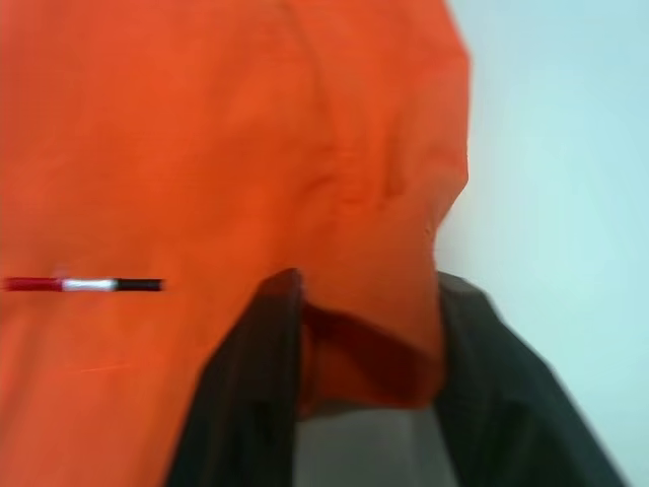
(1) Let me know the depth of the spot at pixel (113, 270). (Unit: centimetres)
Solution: 11.8 centimetres.
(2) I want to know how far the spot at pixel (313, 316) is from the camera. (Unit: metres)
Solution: 0.078 metres.
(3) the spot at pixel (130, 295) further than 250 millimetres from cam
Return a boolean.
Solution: False
